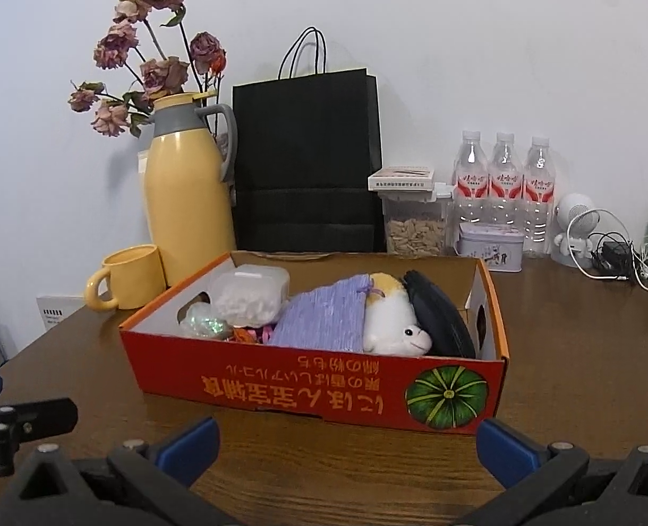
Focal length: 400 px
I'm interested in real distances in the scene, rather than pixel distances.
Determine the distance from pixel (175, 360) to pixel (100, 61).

Best guess: 25.2 inches.

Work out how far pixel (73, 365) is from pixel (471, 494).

18.0 inches

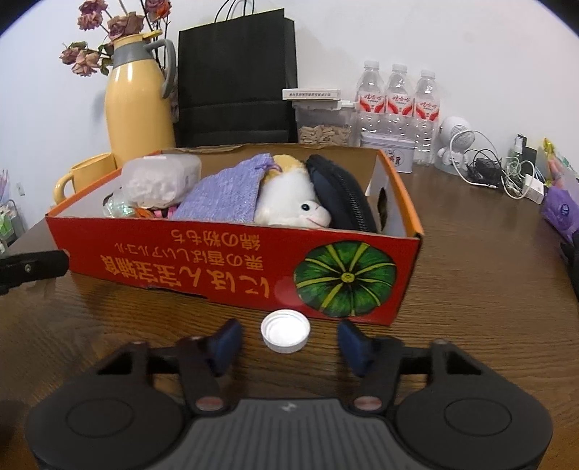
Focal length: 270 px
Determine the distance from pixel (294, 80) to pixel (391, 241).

Best guess: 19.8 inches.

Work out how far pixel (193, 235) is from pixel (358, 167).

9.8 inches

